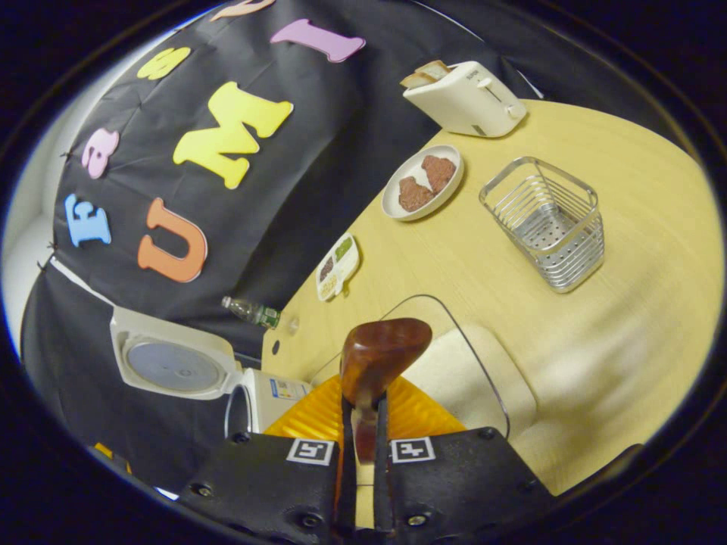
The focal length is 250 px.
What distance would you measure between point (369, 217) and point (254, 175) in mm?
387

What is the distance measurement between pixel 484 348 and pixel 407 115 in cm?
73.9

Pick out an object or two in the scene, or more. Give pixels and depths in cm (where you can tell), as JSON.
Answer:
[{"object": "open rice cooker", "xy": [205, 371], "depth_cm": 33.2}, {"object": "water bottle", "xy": [250, 311]}, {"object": "small divided dish", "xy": [337, 265], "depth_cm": 60.0}, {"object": "wooden spoon", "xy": [380, 354], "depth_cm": 7.6}, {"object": "white toaster", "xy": [466, 98]}, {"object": "wooden table", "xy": [637, 250]}]

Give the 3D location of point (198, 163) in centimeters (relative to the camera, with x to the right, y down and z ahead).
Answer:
(-51.6, -39.5, 56.3)

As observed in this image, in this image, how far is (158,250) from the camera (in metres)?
0.660

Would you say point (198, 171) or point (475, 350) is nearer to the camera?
point (475, 350)

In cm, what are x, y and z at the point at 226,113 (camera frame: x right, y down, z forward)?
(-41.1, -55.4, 49.5)

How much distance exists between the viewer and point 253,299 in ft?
2.807

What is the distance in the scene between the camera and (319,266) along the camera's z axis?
67.4 centimetres

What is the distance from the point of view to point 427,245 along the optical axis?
396 mm

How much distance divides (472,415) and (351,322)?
1.006ft

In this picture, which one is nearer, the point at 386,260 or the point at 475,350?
the point at 475,350

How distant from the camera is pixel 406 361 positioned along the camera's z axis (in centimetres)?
7.9

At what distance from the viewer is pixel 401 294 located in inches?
15.38

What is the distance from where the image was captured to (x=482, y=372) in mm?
218

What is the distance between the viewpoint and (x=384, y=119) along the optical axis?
0.596 meters

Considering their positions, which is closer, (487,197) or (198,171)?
(487,197)

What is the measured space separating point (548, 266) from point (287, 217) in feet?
2.310
